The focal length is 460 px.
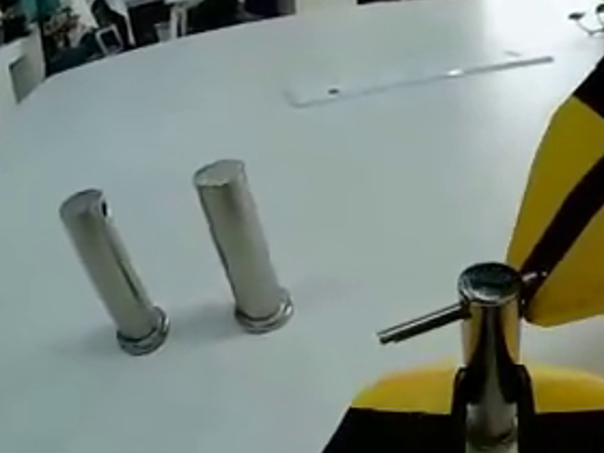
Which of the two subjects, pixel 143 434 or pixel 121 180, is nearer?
pixel 143 434

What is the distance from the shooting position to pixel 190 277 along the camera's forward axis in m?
0.222

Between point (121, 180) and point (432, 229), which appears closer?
point (432, 229)

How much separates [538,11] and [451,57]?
0.399 metres

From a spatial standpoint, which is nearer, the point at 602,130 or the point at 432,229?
the point at 602,130

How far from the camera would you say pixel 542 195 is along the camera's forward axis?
9.0cm

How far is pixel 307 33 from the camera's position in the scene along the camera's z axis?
70.5cm

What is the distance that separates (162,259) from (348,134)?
0.543ft

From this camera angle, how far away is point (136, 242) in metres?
0.256

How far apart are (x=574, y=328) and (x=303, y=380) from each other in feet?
0.335

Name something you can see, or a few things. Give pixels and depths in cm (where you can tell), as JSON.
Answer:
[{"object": "thin cotter pin", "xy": [417, 326]}, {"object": "upright metal pin", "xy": [492, 335], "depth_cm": 9.1}]

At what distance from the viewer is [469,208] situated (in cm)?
22.5

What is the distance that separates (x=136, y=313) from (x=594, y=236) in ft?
0.550

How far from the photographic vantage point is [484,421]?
111 mm

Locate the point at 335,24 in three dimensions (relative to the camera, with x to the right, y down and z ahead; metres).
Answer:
(0.041, -0.341, 0.732)

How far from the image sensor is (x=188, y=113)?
43.3 cm

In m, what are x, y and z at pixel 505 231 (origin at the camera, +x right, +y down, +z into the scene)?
(0.096, 0.004, 0.201)

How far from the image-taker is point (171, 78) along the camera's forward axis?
0.575 meters
